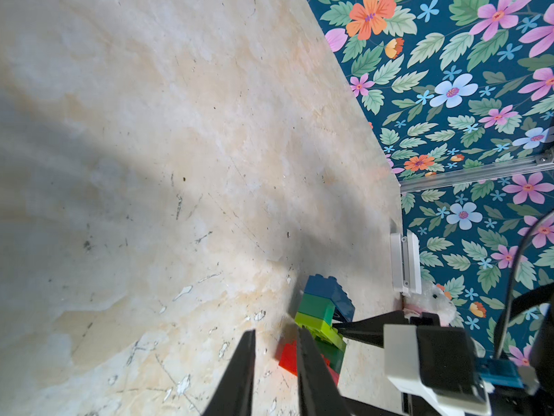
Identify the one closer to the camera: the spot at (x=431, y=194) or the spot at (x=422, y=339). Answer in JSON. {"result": "spot at (x=422, y=339)"}
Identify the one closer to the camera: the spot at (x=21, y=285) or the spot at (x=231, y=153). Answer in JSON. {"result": "spot at (x=21, y=285)"}
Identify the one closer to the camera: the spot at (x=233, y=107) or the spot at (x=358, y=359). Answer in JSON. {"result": "spot at (x=233, y=107)"}
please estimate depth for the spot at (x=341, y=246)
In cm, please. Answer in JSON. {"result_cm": 37.3}
